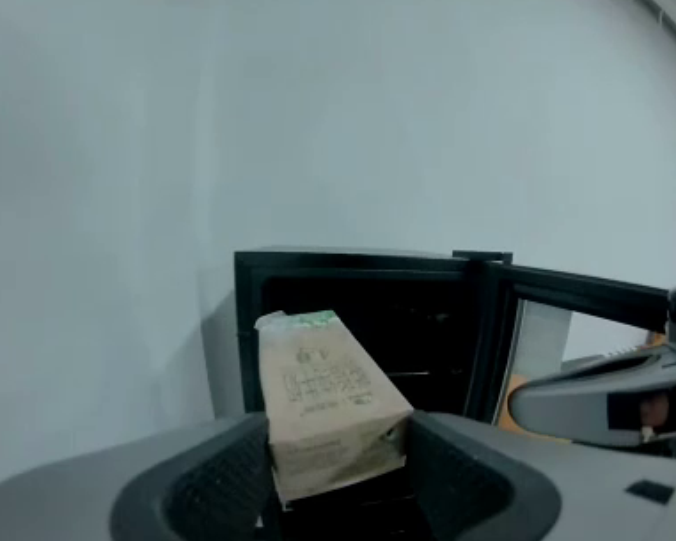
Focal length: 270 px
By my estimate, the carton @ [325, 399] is 9.6 centimetres from the camera.
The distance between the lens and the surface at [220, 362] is 69.1 centimetres.
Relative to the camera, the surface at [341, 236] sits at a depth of 69.5 centimetres.
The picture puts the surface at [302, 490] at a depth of 8.0 centimetres.
